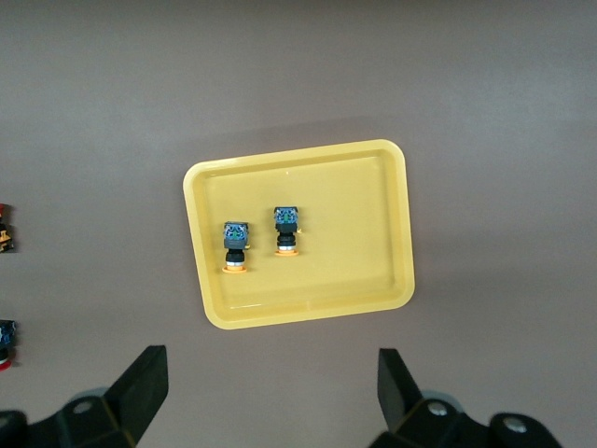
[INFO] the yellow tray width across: 0.335 meters
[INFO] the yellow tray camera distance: 0.590 meters
